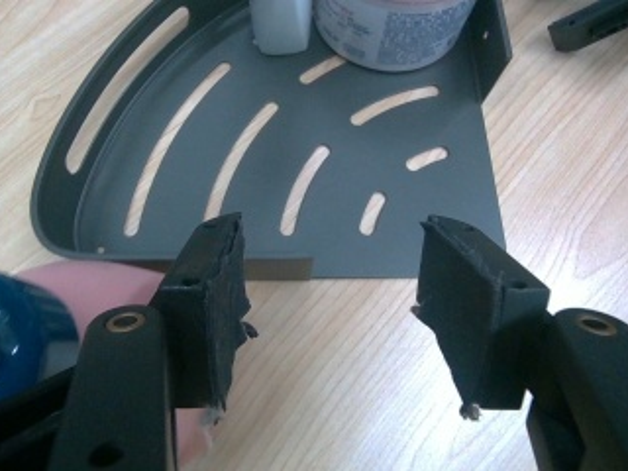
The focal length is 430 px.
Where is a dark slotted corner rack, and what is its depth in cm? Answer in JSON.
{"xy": [81, 201], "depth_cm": 22.1}
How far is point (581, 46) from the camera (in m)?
0.244
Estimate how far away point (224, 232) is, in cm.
9.9
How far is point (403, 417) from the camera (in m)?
0.193
